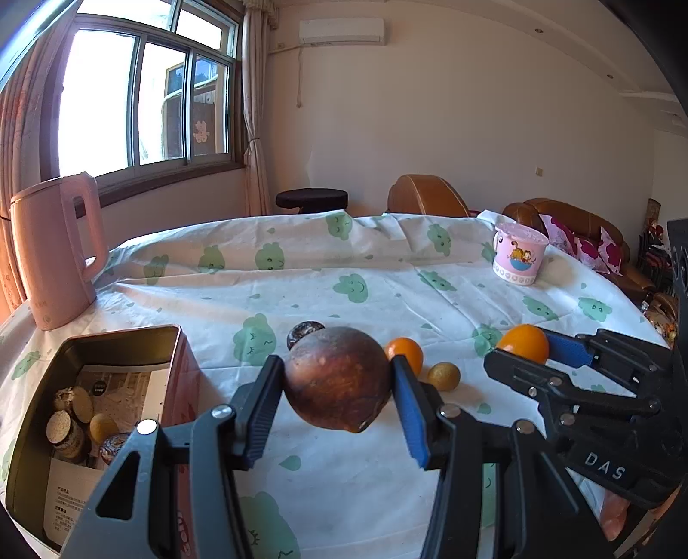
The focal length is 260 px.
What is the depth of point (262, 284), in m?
0.342
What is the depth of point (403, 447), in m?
0.153
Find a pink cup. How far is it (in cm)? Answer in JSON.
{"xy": [519, 245], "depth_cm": 33.9}
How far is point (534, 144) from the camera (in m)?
1.796
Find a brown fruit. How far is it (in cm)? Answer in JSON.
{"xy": [338, 383], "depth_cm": 9.7}
